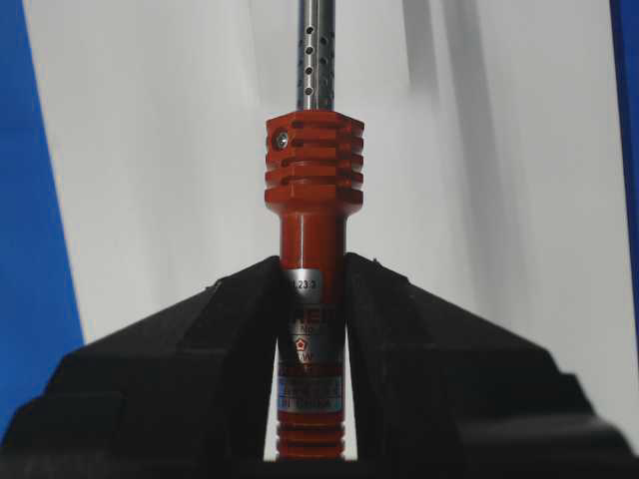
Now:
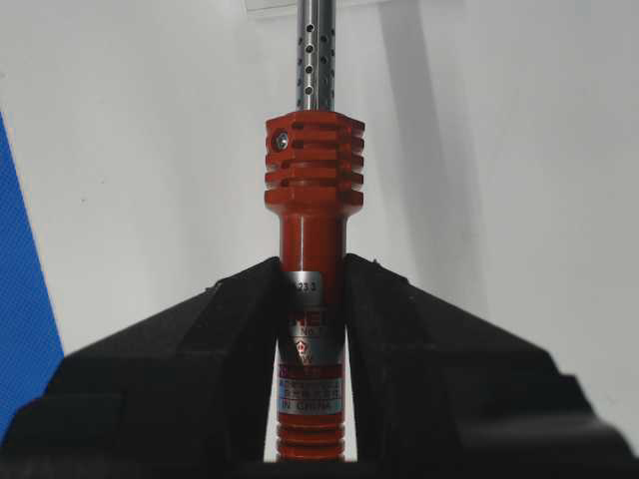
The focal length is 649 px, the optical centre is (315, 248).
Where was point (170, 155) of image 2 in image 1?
[193, 221]
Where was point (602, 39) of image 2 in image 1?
[558, 139]
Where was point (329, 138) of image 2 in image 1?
moved
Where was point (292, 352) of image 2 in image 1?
moved
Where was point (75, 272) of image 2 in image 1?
[105, 318]
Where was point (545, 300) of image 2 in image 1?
hidden
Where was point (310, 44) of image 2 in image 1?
moved
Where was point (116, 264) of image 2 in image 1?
[141, 312]
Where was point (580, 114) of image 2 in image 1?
[540, 200]
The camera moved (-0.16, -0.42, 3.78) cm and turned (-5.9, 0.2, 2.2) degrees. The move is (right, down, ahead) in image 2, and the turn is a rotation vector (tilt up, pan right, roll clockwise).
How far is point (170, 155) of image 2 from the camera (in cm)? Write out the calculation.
Match in image 1: (193, 221)
Lens distortion: small
With the camera's turn undone = (193, 221) rotated by (5.9, -0.2, -2.2) degrees = (187, 158)
Shift in x = 187 - 170 = 17 px
Pixels from centre = 187 - 315 = -128 px
Depth = (focal length * move right - pixels from centre * move ahead) / shift = (649 * (-0.16) - (-128) * 3.78) / 17 = (-103.84 - (-483.84)) / 17 = 380 / 17 = 22.4 cm
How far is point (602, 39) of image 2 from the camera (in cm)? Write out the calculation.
Match in image 1: (558, 139)
Lens distortion: small
With the camera's turn undone = (558, 139) rotated by (5.9, -0.2, -2.2) degrees = (555, 60)
Shift in x = 555 - 602 = -47 px
Pixels from centre = 555 - 315 = 240 px
Depth = (focal length * move right - pixels from centre * move ahead) / shift = (649 * (-0.16) - 240 * 3.78) / (-47) = (-103.84 - 907.2) / (-47) = -1011.04 / (-47) = 21.5 cm
